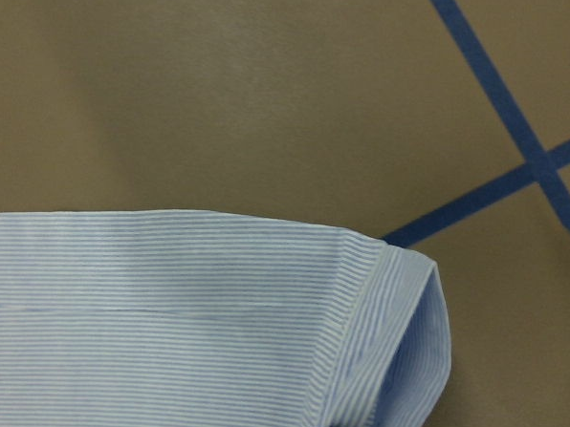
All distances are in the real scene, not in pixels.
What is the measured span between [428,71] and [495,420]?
0.165m

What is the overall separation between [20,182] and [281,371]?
167 millimetres

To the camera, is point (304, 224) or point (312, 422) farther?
point (304, 224)

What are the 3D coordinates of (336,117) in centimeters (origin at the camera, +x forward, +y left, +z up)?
(21.5, -2.5, 4.7)

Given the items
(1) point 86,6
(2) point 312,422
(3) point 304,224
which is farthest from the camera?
(1) point 86,6

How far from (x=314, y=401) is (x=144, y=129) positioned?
6.13 inches

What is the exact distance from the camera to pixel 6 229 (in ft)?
0.765

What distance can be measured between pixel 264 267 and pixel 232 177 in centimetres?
4.8

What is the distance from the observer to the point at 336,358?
164 millimetres

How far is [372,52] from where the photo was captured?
21.5 centimetres

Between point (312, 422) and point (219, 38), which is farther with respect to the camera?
point (219, 38)

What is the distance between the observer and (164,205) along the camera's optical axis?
22.4cm

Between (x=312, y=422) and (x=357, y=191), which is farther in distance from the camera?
(x=357, y=191)

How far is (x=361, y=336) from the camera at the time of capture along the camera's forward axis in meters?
0.165

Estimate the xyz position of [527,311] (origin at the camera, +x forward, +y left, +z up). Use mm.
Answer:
(199, -110, -45)

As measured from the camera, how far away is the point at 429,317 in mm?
176

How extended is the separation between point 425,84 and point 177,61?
0.124 metres

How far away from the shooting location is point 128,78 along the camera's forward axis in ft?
0.754

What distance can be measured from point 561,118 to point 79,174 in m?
0.236

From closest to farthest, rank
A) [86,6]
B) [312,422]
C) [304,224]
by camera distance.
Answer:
[312,422] < [304,224] < [86,6]

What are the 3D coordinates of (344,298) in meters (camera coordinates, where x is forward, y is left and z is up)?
(0.206, -0.028, -0.040)

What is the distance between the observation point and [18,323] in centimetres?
22.9

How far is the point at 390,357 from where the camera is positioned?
15.6cm
